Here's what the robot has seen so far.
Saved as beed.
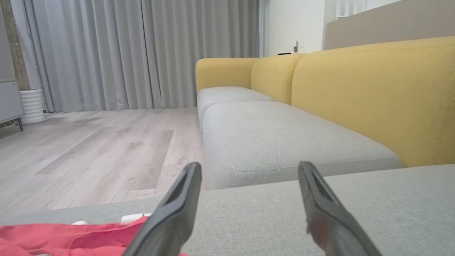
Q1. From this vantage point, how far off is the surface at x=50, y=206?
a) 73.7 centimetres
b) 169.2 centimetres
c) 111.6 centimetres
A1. c

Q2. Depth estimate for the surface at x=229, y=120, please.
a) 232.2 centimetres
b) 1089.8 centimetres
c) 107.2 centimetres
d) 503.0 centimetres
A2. c

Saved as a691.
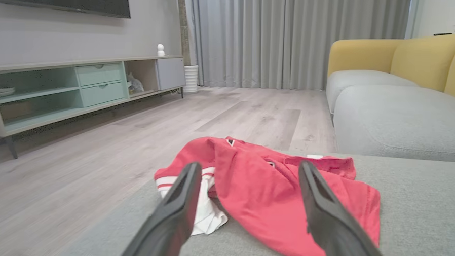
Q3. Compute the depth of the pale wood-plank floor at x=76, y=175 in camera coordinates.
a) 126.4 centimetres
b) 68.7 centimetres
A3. a

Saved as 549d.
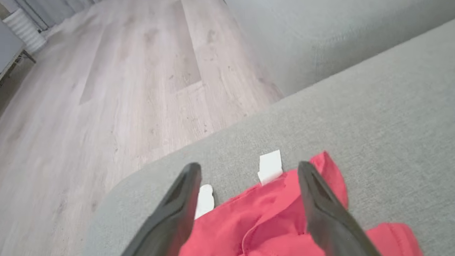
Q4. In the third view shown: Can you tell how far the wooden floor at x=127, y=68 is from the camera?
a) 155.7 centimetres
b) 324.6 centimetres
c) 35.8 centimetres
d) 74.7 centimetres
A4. a

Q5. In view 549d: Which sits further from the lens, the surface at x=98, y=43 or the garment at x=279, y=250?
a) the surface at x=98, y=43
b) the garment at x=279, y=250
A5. a

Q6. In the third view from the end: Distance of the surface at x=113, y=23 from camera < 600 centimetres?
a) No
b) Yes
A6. b

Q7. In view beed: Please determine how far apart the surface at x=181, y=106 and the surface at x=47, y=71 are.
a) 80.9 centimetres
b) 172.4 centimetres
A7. b

